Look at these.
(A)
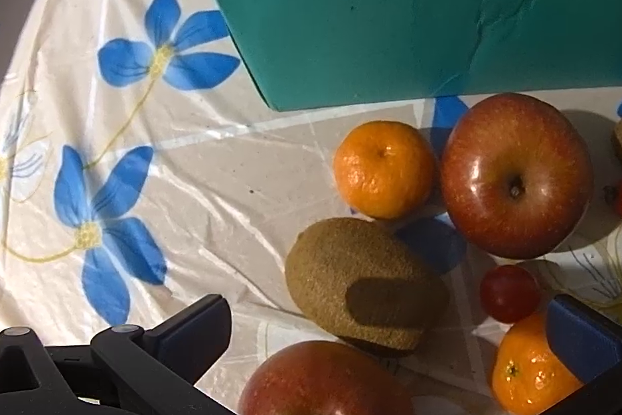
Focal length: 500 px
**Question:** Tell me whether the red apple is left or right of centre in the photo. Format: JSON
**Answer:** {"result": "right"}

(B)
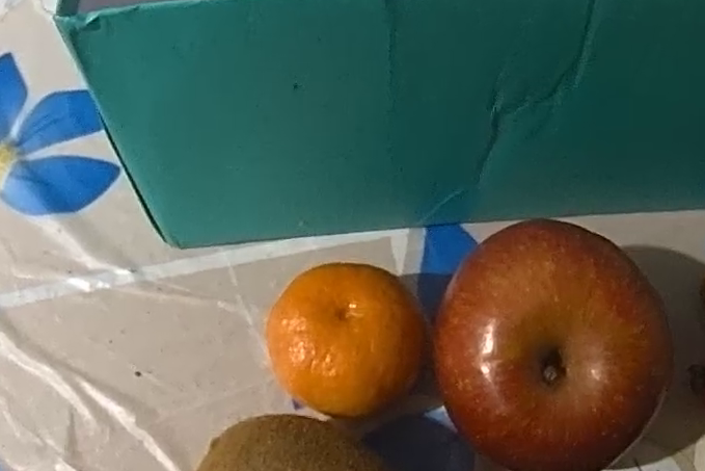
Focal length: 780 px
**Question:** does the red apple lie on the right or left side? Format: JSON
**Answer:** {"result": "right"}

